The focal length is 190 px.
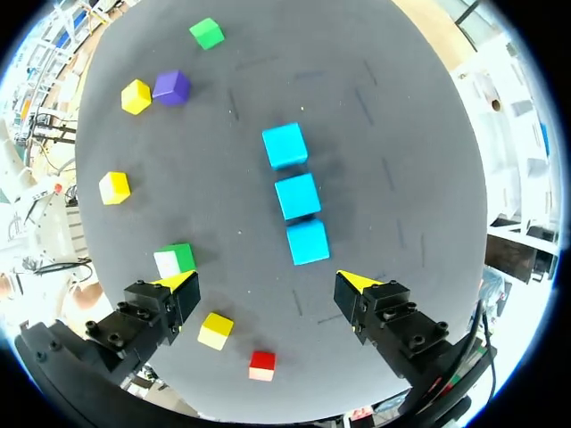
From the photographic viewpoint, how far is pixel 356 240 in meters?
0.17

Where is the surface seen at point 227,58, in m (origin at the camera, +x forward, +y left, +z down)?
(0.166, 0.054, -0.177)

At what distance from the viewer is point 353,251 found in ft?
0.57

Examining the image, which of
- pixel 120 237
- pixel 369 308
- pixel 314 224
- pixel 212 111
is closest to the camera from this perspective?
pixel 369 308

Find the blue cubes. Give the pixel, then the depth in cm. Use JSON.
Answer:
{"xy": [296, 195], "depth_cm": 14.5}

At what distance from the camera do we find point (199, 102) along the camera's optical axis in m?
0.17

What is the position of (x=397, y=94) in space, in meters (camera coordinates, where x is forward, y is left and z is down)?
(0.154, -0.143, -0.131)

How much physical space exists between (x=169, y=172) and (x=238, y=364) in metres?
0.27

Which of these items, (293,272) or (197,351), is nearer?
(293,272)

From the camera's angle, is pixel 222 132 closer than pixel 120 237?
Yes

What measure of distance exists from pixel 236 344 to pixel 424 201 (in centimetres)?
28.7

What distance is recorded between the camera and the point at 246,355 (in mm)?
195

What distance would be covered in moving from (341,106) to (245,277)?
201 mm

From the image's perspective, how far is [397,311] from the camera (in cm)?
5.6

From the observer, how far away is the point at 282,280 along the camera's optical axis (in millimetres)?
182

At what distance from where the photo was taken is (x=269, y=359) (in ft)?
0.59

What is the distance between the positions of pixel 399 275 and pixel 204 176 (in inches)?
9.46

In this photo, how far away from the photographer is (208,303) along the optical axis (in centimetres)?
19.1
